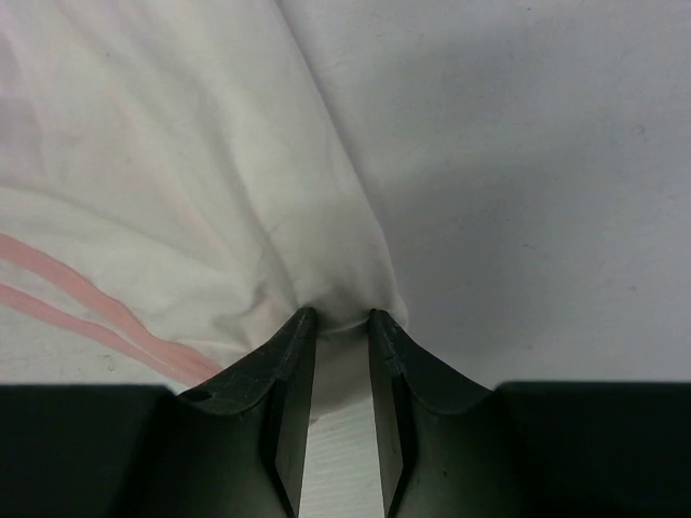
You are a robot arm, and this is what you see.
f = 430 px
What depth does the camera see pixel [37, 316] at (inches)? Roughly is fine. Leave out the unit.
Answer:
6
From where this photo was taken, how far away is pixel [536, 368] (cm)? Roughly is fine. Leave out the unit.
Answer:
16
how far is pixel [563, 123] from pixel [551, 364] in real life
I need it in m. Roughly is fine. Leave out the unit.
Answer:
0.09
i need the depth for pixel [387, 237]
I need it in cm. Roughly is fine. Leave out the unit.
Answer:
14
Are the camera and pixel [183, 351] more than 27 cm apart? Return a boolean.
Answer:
False
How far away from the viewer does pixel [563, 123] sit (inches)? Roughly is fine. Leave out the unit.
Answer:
5
